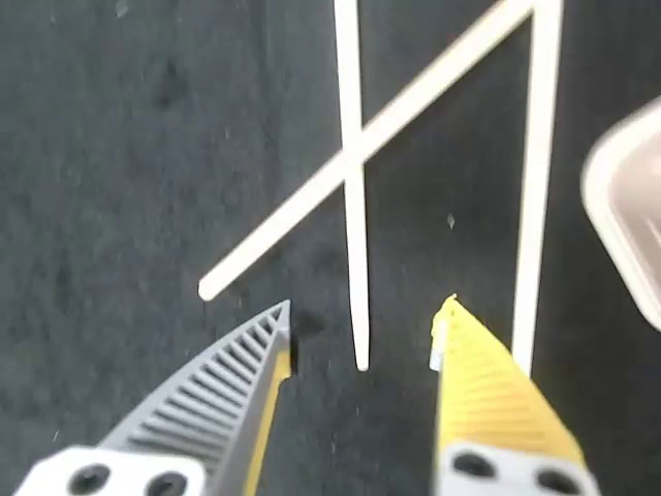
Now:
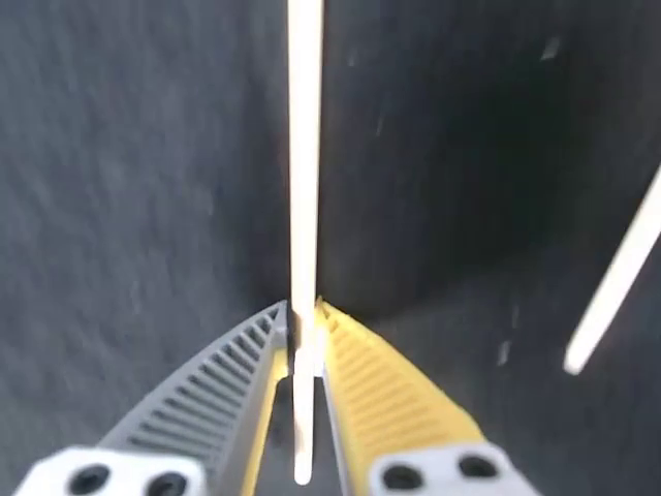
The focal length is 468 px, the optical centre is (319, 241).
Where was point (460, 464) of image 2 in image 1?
on the gripper
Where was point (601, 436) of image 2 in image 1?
out of view
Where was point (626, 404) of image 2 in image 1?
out of view
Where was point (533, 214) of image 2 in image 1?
hidden
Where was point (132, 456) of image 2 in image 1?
on the gripper
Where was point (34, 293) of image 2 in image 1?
[129, 364]
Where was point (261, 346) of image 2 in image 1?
moved
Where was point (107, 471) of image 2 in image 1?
on the gripper
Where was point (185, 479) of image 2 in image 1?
on the gripper
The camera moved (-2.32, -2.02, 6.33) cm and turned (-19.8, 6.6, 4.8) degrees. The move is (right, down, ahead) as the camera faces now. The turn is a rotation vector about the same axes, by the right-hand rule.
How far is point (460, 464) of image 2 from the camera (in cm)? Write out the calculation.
In image 1: it moves with the camera, so can't triangulate
Depth by eye ≈ 7.5 cm
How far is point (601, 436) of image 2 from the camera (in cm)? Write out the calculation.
In image 1: out of view, so can't triangulate
Depth by eye ≈ 16.2 cm
